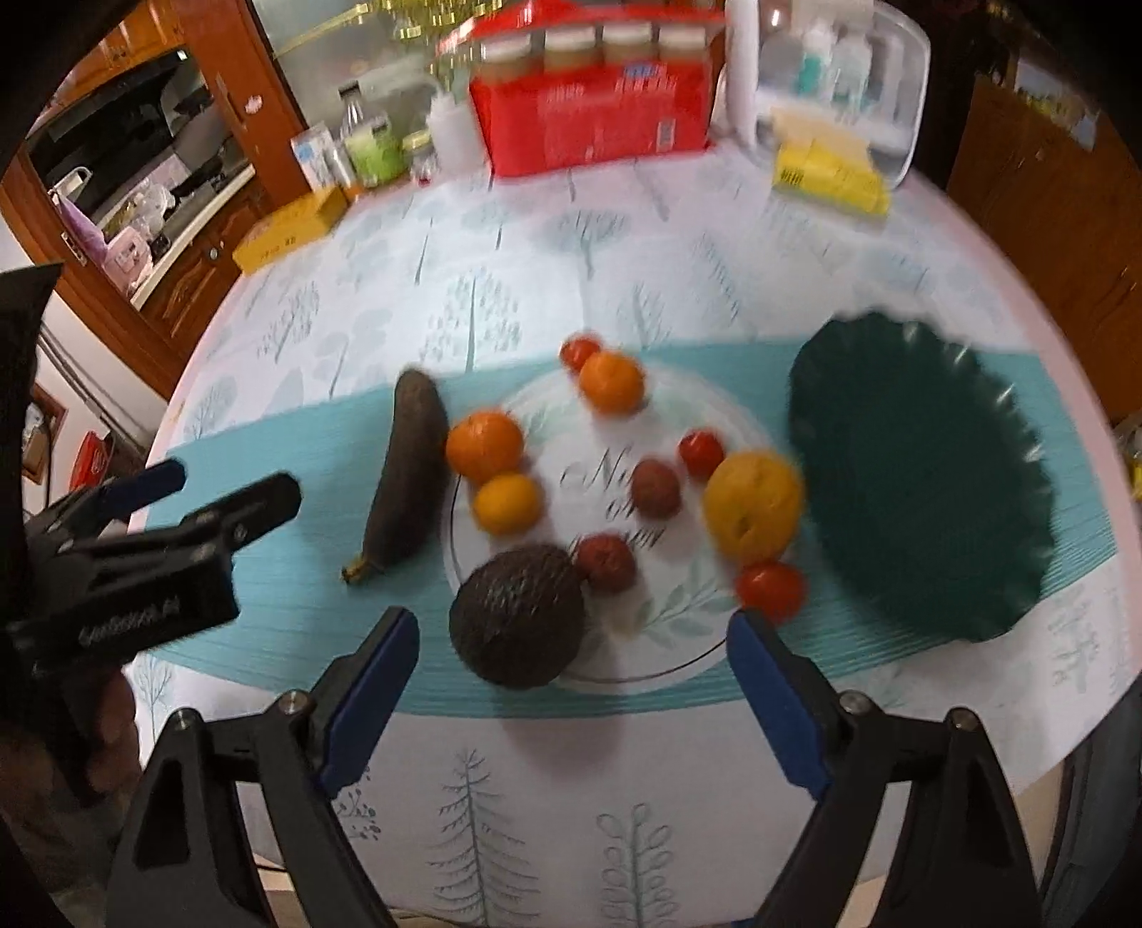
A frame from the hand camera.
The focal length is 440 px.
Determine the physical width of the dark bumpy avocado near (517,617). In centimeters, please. 6.1 cm
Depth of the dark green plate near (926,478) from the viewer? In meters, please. 0.214 m
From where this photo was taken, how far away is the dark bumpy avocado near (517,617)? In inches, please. 6.8 in
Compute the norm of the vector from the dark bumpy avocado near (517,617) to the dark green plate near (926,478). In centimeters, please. 26.1 cm
